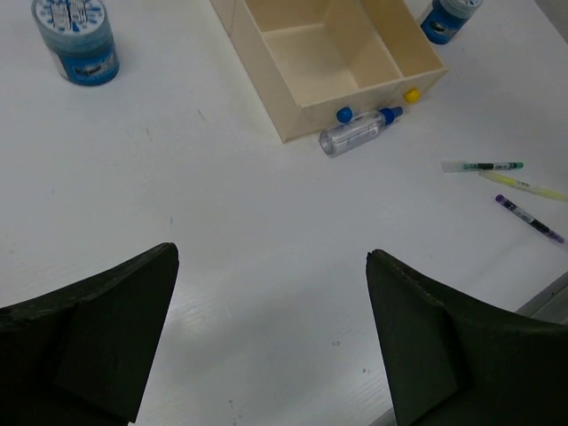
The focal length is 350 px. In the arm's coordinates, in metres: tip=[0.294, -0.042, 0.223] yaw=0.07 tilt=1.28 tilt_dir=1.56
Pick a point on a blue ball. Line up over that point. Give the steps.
Blue ball: pixel (343, 115)
Where the gripper would land: (224, 312)
Offset right in the image ≈ 0.120 m
Offset up in the image ≈ 0.224 m
Image right, in the arm's axes = (cos(yaw), sin(yaw)) = (cos(0.07), sin(0.07)) = (0.998, 0.070)
Image up, in the arm's axes = (-sin(yaw), cos(yaw)) = (-0.070, 0.998)
Move = offset right × image right + offset up × image up = 0.120 × (0.998, 0.070) + 0.224 × (-0.070, 0.998) = (0.104, 0.232) m
Goal = tip + move = (0.294, -0.042) + (0.104, 0.232) = (0.398, 0.190) m
Distance to move = √(0.104² + 0.232²) = 0.254 m
Lined up before the move (within 0.02 m)? 0.254 ≥ 0.02, so no
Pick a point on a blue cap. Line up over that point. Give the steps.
Blue cap: pixel (391, 114)
Where the gripper would land: (224, 312)
Offset right in the image ≈ 0.194 m
Offset up in the image ≈ 0.252 m
Image right, in the arm's axes = (cos(yaw), sin(yaw)) = (cos(0.07), sin(0.07)) = (0.998, 0.070)
Image up, in the arm's axes = (-sin(yaw), cos(yaw)) = (-0.070, 0.998)
Move = offset right × image right + offset up × image up = 0.194 × (0.998, 0.070) + 0.252 × (-0.070, 0.998) = (0.176, 0.265) m
Goal = tip + move = (0.294, -0.042) + (0.176, 0.265) = (0.470, 0.223) m
Distance to move = √(0.176² + 0.265²) = 0.318 m
Lined up before the move (within 0.02 m)? 0.318 ≥ 0.02, so no
